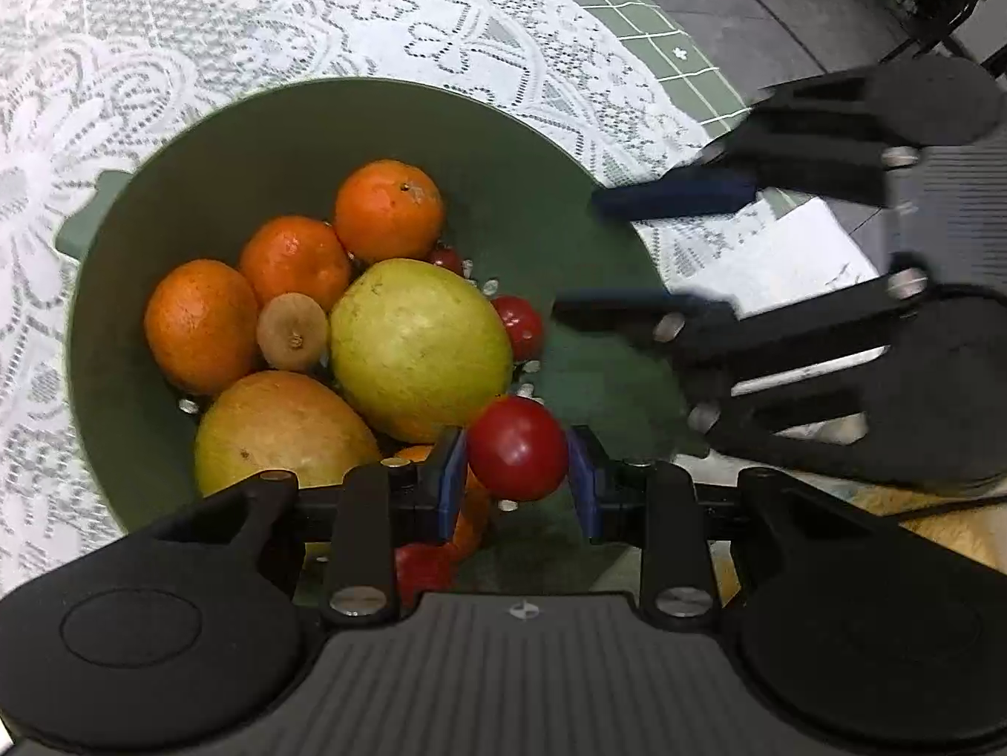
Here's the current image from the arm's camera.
Give your best guess for how wide the red fruit at (518, 454) is. Tell me briefly.
It's about 29 mm across.
Where along the depth axis is the dark green container at (279, 152), counting from the camera? Tell me briefly.
About 191 mm.
Which is closer: the small glossy red tomato at (423, 567), the small brown fruit at (291, 326)? Tell me briefly.
The small glossy red tomato is nearer.
